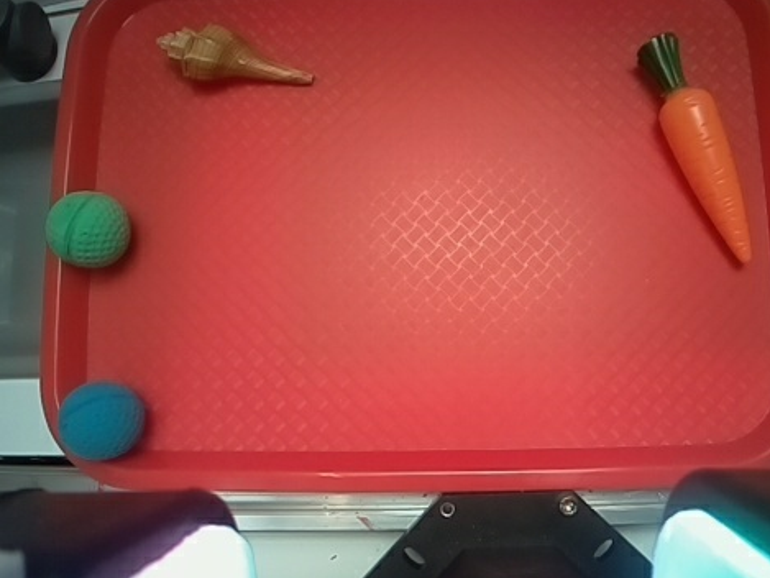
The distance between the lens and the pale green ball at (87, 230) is 29.2 centimeters.
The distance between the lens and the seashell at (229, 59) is 31.5 centimeters.
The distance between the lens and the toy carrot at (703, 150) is 29.4 centimeters.
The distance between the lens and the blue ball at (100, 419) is 28.1 centimeters.
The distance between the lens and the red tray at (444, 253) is 31.3 centimeters.
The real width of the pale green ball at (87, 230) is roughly 4.5 centimeters.
